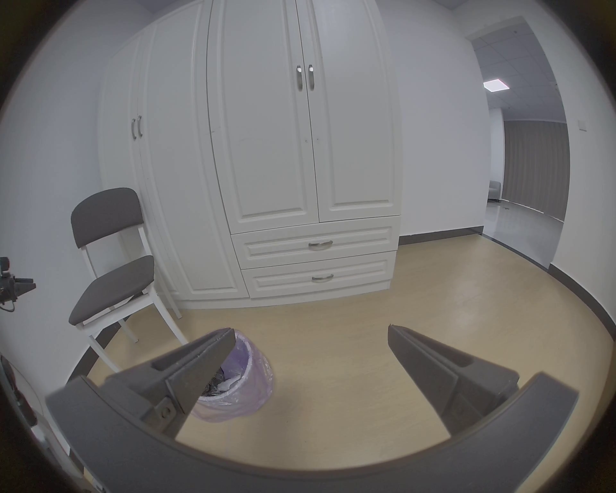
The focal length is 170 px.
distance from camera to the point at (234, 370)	416 mm
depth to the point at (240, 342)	434 mm
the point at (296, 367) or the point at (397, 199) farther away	the point at (397, 199)
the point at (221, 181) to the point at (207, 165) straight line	92 mm
